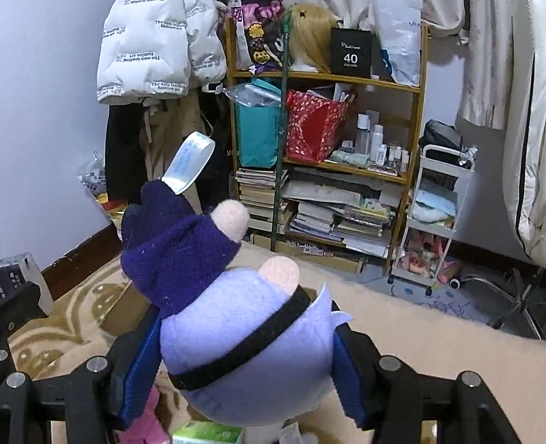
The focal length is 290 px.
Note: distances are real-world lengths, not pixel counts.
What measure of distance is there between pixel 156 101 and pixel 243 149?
0.38 m

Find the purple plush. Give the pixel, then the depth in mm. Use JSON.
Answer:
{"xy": [240, 334], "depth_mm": 84}

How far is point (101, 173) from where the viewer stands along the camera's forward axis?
3.557ft

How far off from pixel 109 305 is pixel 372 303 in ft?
1.61

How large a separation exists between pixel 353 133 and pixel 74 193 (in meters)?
1.22

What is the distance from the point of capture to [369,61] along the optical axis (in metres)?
0.85

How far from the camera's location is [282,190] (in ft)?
3.83

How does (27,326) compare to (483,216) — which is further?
(483,216)

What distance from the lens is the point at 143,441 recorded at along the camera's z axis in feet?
0.87

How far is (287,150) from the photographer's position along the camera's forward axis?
1076mm

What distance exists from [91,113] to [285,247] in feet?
3.46

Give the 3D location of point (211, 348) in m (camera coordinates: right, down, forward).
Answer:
(-0.018, 0.039, 0.083)

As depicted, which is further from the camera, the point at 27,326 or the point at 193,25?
the point at 193,25

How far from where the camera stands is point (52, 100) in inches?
34.59

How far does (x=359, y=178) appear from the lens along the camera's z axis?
1106 mm

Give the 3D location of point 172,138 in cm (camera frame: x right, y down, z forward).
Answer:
(-39.4, -33.7, 109.8)

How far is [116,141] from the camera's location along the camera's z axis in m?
0.99
